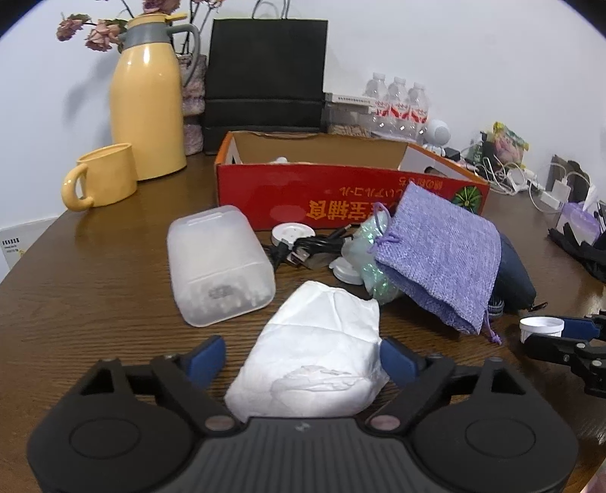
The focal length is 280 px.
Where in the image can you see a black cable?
(303, 247)

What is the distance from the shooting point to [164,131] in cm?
39.3

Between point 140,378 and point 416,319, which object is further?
point 416,319

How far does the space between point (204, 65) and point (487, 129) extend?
0.877 m

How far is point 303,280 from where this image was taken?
224mm

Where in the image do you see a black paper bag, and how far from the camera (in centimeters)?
(265, 76), 48.9 centimeters

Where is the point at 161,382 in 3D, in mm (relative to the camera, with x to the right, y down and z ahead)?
(-45, 34, 76)

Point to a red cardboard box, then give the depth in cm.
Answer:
[341, 190], 26.7 cm

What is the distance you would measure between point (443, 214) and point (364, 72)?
625mm

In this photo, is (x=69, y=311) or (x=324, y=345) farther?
(x=69, y=311)

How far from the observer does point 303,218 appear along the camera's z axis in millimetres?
281

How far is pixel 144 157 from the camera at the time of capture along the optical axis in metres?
0.390

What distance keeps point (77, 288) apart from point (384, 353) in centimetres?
25.1

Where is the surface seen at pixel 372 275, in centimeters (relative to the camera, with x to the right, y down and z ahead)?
(4.8, 0.1, 19.3)

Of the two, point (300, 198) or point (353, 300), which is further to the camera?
point (300, 198)

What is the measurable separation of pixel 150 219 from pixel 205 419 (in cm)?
30.5

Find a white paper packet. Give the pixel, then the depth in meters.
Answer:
[314,349], 0.133 meters

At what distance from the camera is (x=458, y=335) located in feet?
0.603

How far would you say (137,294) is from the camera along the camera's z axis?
19.5 cm

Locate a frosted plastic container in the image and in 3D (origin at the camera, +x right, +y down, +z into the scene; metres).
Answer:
[218,262], at (-0.052, -0.007, 0.167)

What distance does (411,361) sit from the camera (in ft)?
0.352

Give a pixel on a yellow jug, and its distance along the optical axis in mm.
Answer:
(148, 102), 345 mm

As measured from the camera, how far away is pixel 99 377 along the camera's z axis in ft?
0.241
